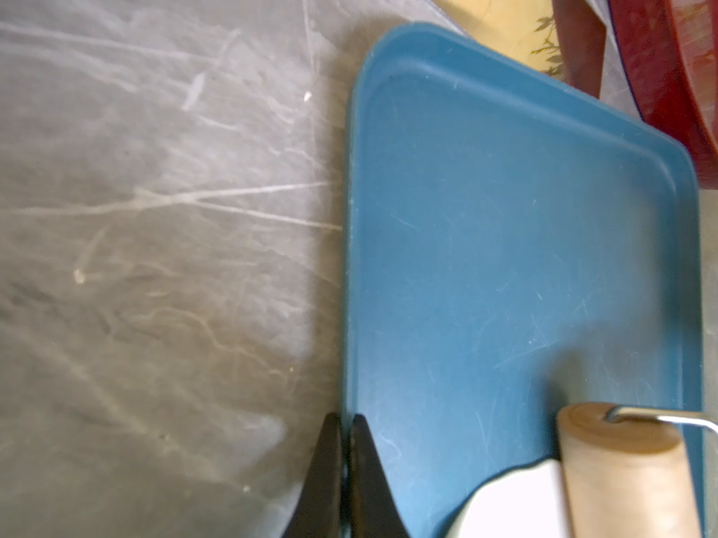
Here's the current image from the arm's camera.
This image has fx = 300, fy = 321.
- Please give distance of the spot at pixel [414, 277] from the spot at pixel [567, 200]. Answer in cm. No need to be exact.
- roughly 10 cm
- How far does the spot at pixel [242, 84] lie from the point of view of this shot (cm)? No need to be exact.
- roughly 9 cm
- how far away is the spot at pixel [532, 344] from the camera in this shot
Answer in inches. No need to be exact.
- roughly 6 in
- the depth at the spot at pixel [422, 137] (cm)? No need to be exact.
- roughly 11 cm
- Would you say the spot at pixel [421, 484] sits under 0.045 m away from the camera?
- no
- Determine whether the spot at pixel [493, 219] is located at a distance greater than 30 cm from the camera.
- no
